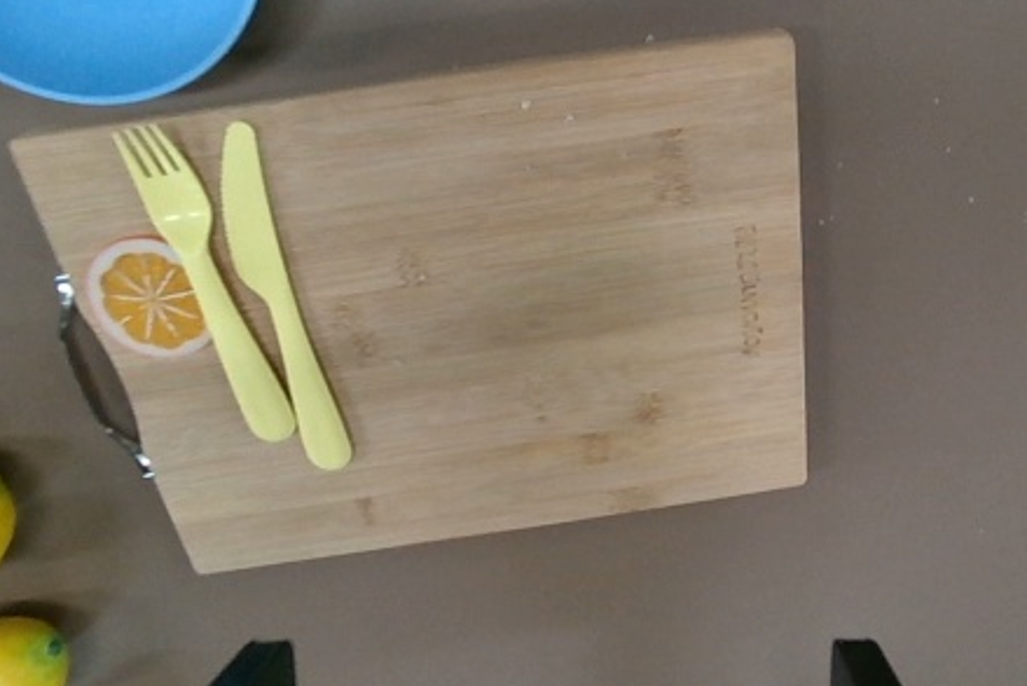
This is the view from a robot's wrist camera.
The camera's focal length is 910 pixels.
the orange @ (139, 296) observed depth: 40 cm
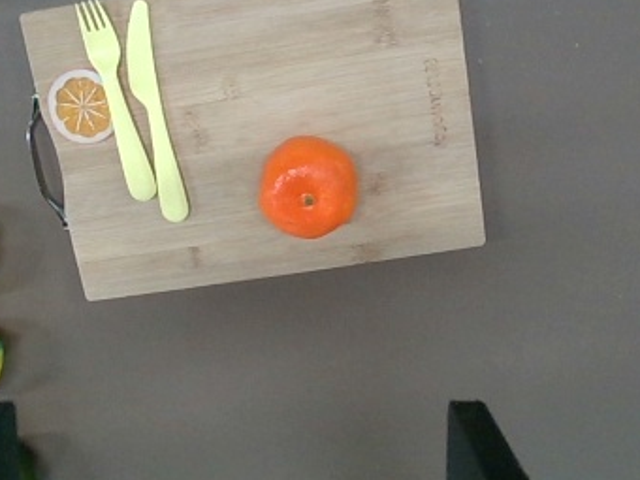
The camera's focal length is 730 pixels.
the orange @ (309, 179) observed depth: 51 cm
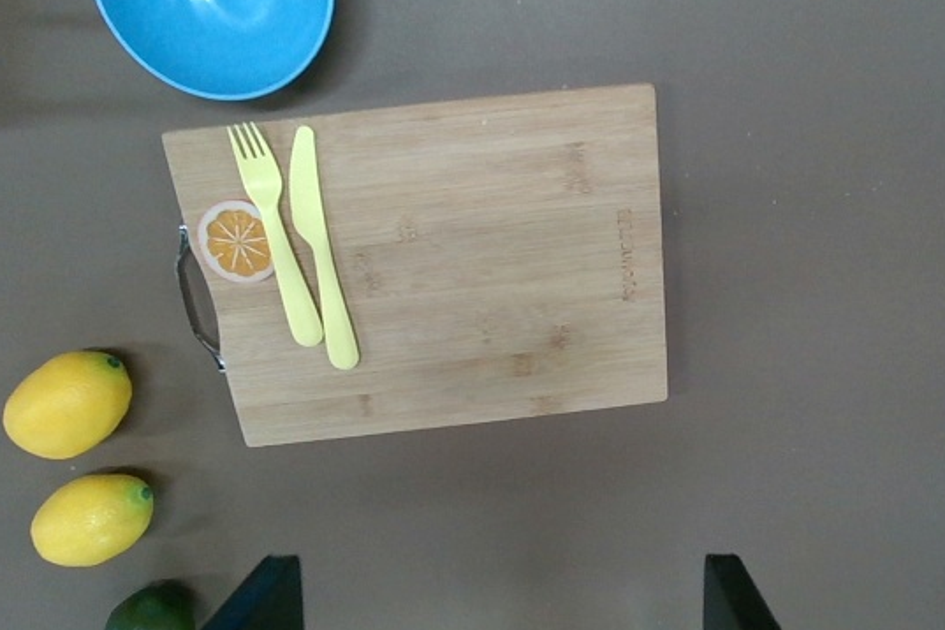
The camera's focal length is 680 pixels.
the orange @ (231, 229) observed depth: 46 cm
